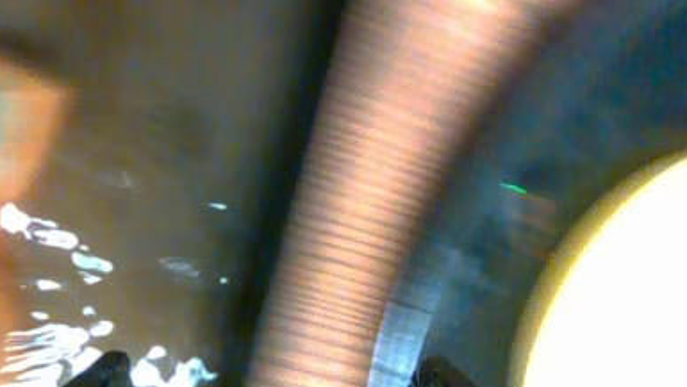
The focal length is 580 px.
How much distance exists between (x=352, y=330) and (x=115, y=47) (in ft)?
0.417

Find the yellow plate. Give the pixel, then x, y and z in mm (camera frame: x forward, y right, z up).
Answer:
(680,323), at (274, 147, -57)

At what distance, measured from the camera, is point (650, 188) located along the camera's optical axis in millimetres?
244

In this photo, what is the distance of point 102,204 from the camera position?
0.163 meters

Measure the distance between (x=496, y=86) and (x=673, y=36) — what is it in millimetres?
71

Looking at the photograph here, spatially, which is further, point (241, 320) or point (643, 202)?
point (643, 202)

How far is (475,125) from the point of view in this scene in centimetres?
20.9

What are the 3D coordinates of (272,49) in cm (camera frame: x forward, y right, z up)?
(17.0, -2.1, 4.3)

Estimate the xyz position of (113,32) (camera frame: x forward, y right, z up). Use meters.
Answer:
(0.152, -0.063, 0.044)

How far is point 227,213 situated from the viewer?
0.587 ft

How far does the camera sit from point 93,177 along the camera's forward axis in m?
0.160

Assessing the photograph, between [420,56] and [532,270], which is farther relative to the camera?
[532,270]

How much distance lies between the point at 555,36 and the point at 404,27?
0.059 m

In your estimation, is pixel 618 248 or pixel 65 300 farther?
pixel 618 248

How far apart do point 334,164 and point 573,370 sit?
5.71 inches

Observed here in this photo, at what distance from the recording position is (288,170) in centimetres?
18.3

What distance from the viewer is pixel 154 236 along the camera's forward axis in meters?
0.172

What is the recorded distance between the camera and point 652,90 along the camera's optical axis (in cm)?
22.8
